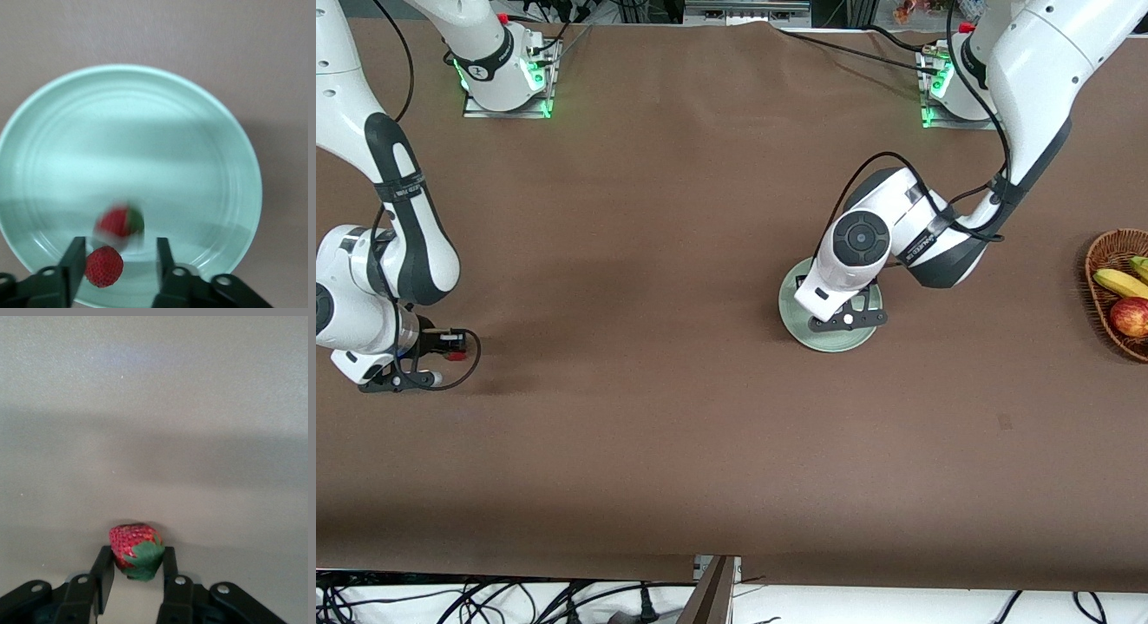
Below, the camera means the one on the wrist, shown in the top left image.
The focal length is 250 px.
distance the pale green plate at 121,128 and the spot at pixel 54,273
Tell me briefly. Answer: Estimated: 10.8 cm.
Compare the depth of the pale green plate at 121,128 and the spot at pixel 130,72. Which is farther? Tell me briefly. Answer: Farther: the pale green plate at 121,128
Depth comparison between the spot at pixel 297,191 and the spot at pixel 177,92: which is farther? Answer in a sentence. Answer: The spot at pixel 297,191 is further.
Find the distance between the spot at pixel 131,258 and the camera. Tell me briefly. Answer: Somewhere near 21.8 cm.
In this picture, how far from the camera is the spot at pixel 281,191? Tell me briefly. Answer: Roughly 20.4 cm.
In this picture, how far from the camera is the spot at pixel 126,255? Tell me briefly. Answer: Maybe 21.8 cm.
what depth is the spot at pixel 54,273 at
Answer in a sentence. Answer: I'd say 11.2 cm.
